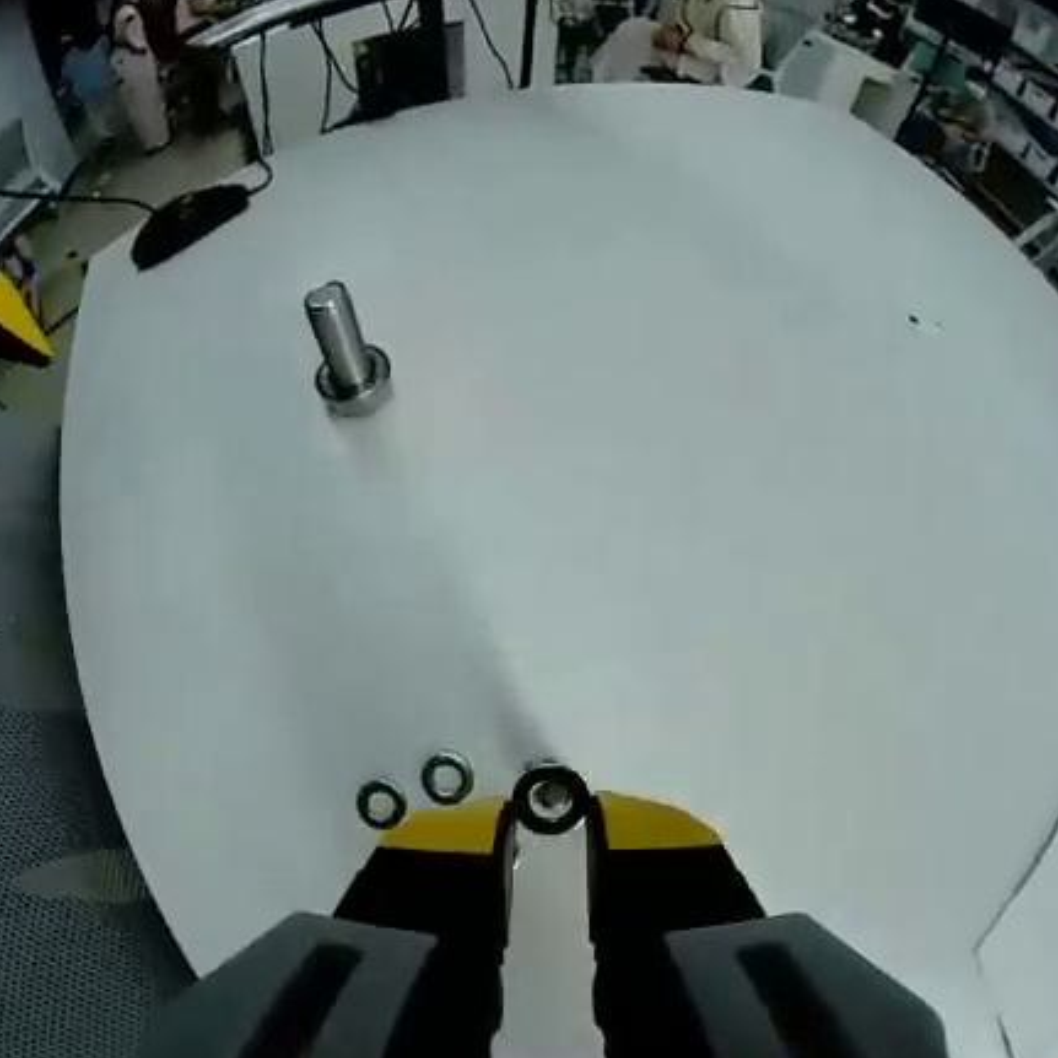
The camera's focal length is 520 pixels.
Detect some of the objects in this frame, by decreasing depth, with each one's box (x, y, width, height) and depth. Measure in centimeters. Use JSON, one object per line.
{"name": "black computer mouse", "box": [130, 184, 120, 86], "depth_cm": 29.3}
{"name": "silver metal bolt", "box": [304, 280, 86, 137], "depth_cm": 21.6}

